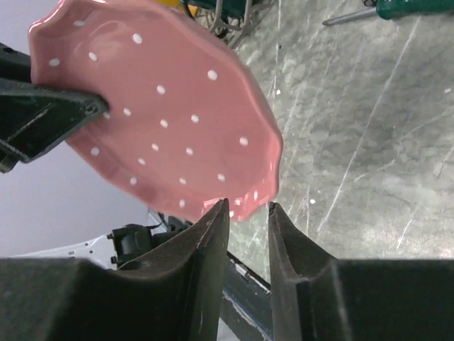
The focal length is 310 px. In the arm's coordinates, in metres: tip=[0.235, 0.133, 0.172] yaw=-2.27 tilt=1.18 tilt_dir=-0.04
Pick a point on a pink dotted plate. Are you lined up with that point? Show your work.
Pink dotted plate: at (183, 144)
Going straight down, the gripper lands at: (428, 186)
Gap right in the image ≈ -0.109 m
Gap up in the image ≈ 0.032 m
Image right, in the arm's axes = (cos(yaw), sin(yaw)) = (cos(-2.27), sin(-2.27)) = (-0.644, -0.765)
Image up, in the arm's axes = (-sin(yaw), cos(yaw)) = (0.765, -0.644)
Move = gap right × image right + gap up × image up = -0.109 × (-0.644, -0.765) + 0.032 × (0.765, -0.644) = (0.095, 0.063) m
New position = tip + move = (0.235, 0.133) + (0.095, 0.063) = (0.330, 0.196) m
Length of the move = √(0.095² + 0.063²) = 0.114 m
Lined up (within 0.02 m)? 0.114 ≥ 0.02, so no
